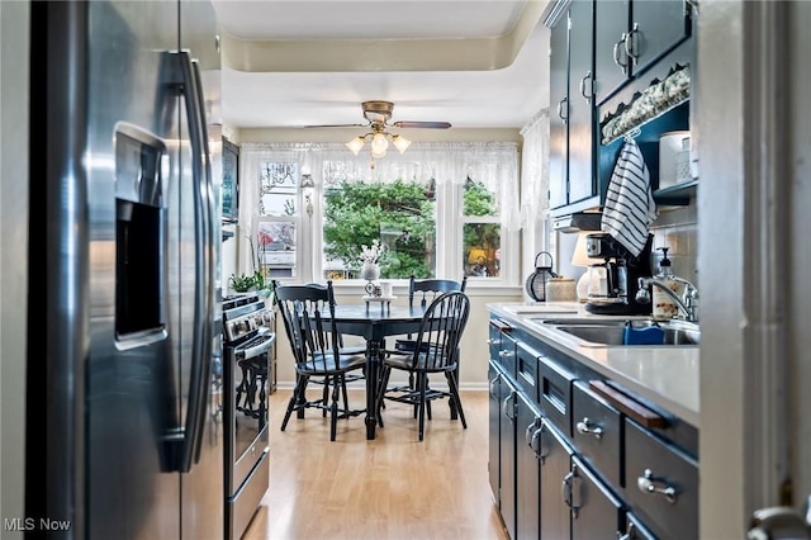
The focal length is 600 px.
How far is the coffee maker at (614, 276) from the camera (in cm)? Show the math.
Edges: (606, 233), (606, 314)
True size ≈ 34.8 cm
Size in the image = 314 - 233 = 81 px
Distance from the camera = focal length · true size / size in the image = 600 · 34.8 / 81 = 257.8 cm
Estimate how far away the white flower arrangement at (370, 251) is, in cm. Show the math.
Edges: (359, 254), (384, 254)
True size ≈ 22.1 cm
Size in the image = 384 - 359 = 25 px
Distance from the camera = focal length · true size / size in the image = 600 · 22.1 / 25 = 530.4 cm
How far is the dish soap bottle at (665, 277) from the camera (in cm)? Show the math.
Edges: (667, 247), (667, 319)
True size ≈ 26.4 cm
Size in the image = 319 - 247 = 72 px
Distance from the camera = focal length · true size / size in the image = 600 · 26.4 / 72 = 220.0 cm
